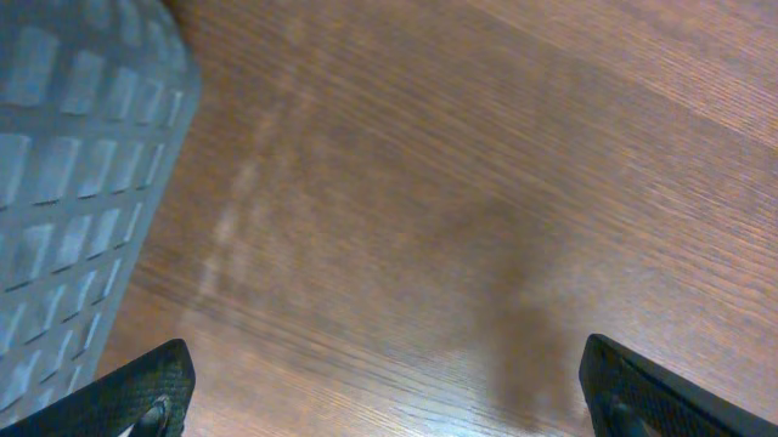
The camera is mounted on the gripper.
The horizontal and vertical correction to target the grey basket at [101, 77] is 11.2 centimetres left and 5.5 centimetres up.
